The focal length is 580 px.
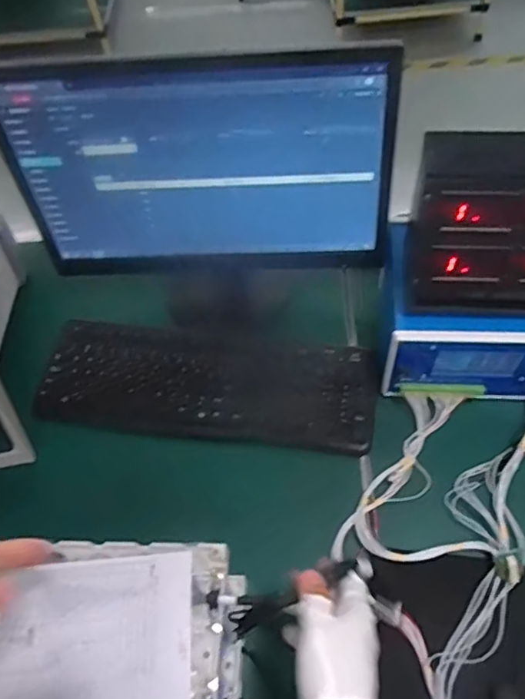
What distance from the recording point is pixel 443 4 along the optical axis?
2.14 metres

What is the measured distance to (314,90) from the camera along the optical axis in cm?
59.1

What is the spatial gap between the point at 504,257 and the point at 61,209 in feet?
1.71

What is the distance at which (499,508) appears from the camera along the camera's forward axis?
0.65 meters

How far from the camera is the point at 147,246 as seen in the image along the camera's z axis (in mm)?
776

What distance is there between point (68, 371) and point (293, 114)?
439 mm

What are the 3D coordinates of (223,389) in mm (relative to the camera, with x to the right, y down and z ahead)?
(-50, 51, 747)

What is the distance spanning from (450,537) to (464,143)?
0.41 m

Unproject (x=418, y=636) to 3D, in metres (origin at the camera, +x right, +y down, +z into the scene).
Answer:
(0.159, 0.292, 0.576)

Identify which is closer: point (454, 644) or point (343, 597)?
point (343, 597)

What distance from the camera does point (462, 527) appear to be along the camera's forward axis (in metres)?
0.64

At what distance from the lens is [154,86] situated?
2.001ft

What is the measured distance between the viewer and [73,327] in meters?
0.83

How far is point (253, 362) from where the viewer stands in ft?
2.50

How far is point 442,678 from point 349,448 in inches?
10.22

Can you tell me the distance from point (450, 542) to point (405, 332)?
0.24m

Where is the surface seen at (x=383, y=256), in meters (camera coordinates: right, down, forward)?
(0.156, -0.118, 0.750)

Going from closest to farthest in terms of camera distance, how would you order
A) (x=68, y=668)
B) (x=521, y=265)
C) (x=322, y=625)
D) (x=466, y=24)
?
1. (x=322, y=625)
2. (x=68, y=668)
3. (x=521, y=265)
4. (x=466, y=24)

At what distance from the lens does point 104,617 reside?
483 millimetres

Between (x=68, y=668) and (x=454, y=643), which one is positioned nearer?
(x=68, y=668)

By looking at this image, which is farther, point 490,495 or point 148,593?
point 490,495

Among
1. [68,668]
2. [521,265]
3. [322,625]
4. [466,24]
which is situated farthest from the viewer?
[466,24]

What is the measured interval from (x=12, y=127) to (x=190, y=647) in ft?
1.85
